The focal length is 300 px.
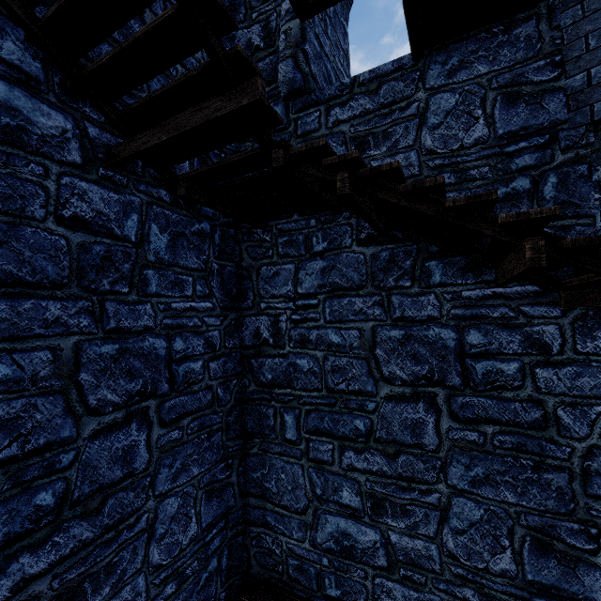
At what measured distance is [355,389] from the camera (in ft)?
14.1

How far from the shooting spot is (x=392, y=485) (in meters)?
4.04

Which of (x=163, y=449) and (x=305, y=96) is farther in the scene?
(x=305, y=96)

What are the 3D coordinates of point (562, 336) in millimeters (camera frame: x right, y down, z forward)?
(2849, 392, 3262)

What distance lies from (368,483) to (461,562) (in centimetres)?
130

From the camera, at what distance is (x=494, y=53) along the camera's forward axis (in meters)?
3.62

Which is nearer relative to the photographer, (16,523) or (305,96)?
(16,523)

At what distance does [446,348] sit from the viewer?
378cm

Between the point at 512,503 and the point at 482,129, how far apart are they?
442 centimetres

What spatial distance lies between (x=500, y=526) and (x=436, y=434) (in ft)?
3.74

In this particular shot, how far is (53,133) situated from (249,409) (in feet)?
14.3

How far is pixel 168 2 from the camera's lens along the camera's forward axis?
4289mm

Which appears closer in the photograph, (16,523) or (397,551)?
(16,523)

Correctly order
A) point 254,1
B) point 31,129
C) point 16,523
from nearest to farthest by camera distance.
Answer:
point 16,523 < point 31,129 < point 254,1

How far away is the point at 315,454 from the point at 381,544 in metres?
1.39

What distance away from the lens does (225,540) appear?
4734mm

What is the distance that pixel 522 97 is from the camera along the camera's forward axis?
3.48m

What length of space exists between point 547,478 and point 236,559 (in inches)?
182

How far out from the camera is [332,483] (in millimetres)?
4426

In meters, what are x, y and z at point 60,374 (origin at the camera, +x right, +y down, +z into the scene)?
(-2.31, 0.71, 2.89)

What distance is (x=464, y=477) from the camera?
3656 mm

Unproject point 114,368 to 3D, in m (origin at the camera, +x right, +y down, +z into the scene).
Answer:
(-2.08, 0.76, 3.35)

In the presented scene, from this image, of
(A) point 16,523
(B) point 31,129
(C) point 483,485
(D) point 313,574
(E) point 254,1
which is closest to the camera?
(A) point 16,523
